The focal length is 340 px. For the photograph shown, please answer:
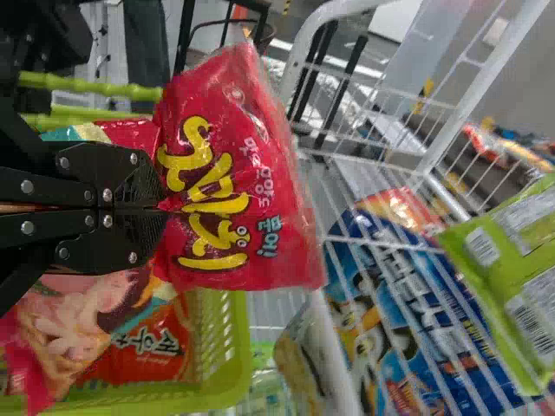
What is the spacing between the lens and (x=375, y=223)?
43.2cm

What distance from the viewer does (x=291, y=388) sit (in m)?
0.45

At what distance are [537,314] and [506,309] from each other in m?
0.03

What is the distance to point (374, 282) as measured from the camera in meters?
0.41

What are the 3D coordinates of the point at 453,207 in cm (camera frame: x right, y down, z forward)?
(23.0, 0.2, 45.5)

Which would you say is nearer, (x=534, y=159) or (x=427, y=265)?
(x=427, y=265)

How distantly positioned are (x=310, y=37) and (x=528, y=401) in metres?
0.39

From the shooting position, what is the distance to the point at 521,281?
0.28 metres

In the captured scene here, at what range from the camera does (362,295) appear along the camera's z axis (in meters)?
0.41

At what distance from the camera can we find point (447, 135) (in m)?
0.49

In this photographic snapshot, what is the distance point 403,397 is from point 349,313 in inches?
4.25

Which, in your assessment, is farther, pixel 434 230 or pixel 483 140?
pixel 483 140

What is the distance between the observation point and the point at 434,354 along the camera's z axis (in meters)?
0.33

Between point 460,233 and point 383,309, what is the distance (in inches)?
4.62

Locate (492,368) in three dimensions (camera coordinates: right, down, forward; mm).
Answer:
(194, 150, 311)

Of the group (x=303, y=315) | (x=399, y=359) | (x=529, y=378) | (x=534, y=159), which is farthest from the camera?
(x=534, y=159)

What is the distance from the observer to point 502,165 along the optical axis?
128.8 centimetres

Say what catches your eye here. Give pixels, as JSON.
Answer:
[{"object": "red bag", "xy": [229, 182]}, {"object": "red-orange bag", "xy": [152, 346]}]
